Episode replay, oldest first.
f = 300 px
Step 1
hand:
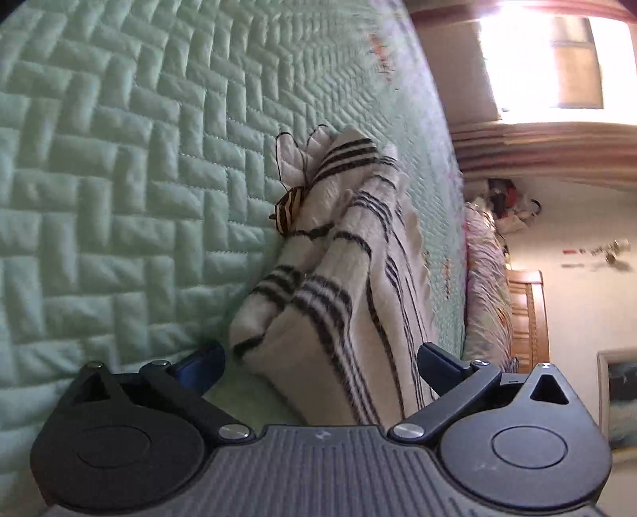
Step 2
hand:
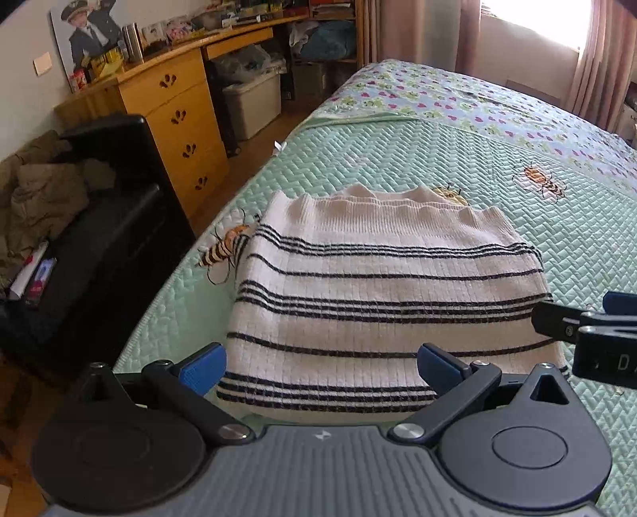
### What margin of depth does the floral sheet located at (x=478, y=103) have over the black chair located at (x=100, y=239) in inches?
6.8 in

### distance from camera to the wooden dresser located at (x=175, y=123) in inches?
37.5 in

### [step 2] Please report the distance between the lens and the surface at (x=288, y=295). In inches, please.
12.0 in

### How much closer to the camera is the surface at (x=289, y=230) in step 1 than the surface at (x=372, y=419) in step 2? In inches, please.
2.2 in

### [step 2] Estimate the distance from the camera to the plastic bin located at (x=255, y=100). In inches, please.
64.7 in

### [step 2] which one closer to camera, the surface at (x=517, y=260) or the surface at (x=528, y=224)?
The surface at (x=517, y=260)

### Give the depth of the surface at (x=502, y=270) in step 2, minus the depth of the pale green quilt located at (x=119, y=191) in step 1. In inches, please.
8.7 in

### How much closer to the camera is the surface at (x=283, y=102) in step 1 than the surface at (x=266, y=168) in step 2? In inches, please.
13.9 in

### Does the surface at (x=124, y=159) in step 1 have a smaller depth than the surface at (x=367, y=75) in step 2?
Yep

